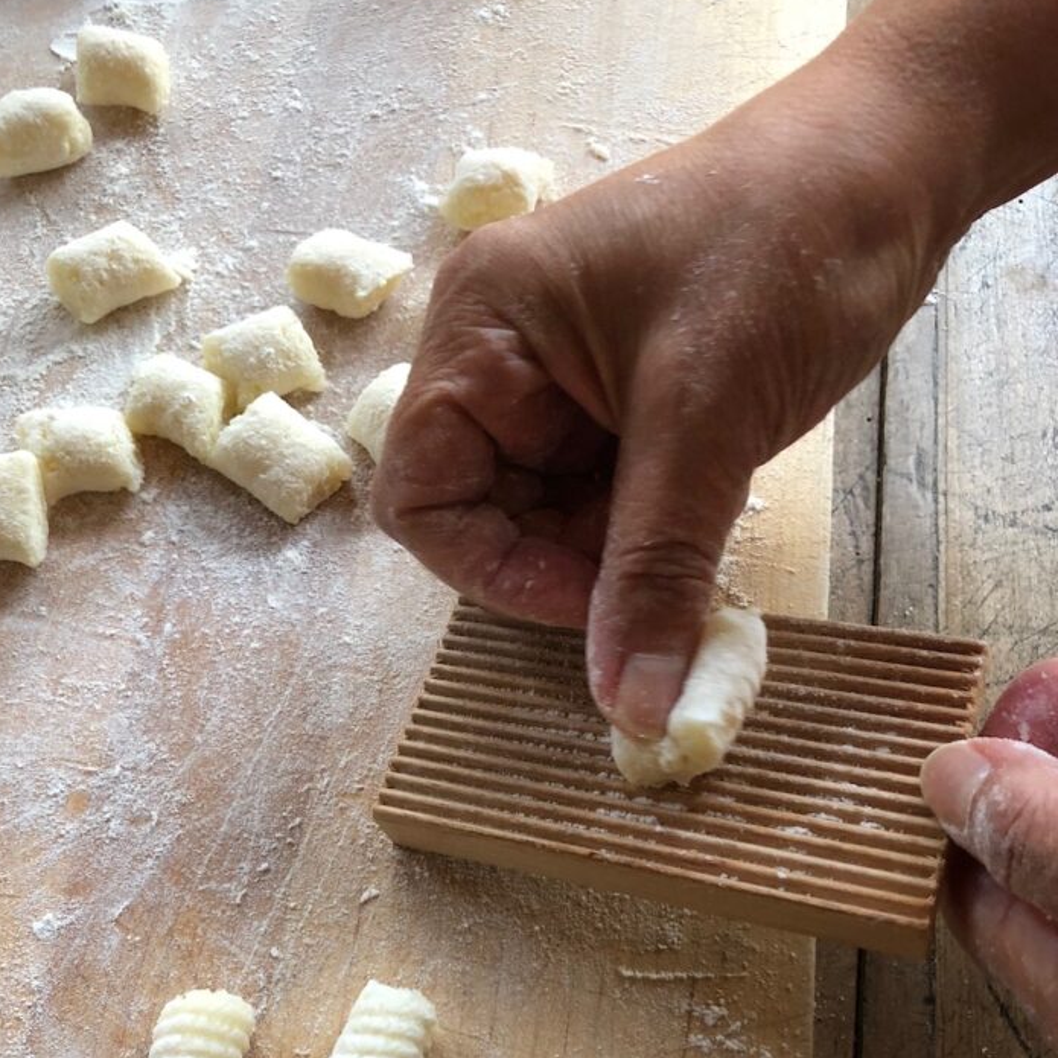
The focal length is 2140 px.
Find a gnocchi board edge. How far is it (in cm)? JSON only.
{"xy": [723, 831], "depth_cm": 38.6}
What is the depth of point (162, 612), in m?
0.457
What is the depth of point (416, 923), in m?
0.414
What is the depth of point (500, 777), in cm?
40.0
